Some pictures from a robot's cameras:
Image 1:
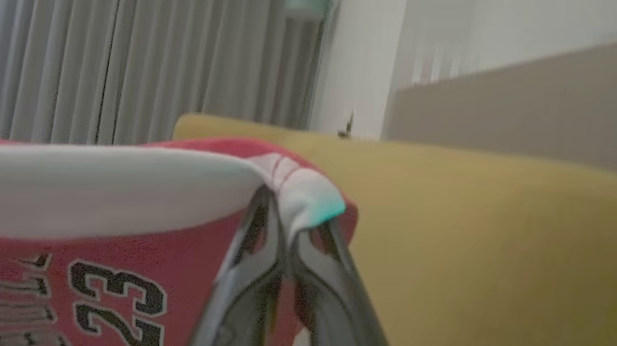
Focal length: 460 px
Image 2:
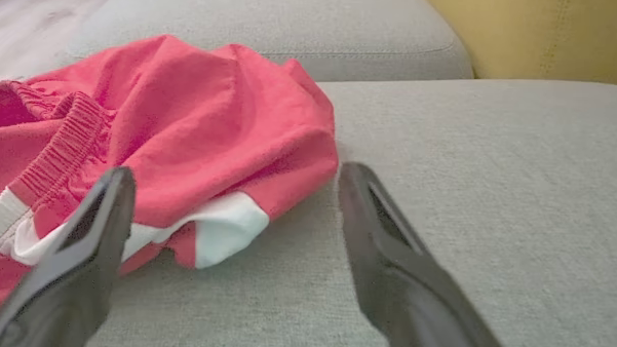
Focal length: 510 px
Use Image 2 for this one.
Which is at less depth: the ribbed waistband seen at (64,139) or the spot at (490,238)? The ribbed waistband seen at (64,139).
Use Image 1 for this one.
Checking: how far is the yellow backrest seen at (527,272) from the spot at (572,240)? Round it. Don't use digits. Five centimetres.
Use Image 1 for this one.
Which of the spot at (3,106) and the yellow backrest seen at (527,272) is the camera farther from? The spot at (3,106).
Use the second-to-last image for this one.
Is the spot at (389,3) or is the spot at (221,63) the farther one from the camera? The spot at (221,63).
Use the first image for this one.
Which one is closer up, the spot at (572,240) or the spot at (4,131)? The spot at (572,240).
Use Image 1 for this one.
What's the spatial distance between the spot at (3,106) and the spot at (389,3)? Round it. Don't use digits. Two hundred ninety-seven centimetres.
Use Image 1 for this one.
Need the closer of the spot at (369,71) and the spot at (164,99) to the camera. The spot at (369,71).
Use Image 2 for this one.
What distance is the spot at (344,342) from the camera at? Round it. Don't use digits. Twenty-four centimetres.
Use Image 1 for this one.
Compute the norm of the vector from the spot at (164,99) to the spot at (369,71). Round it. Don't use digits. One hundred ninety-seven centimetres.
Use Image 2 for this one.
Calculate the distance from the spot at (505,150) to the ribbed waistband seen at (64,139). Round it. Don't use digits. Twenty-nine centimetres.
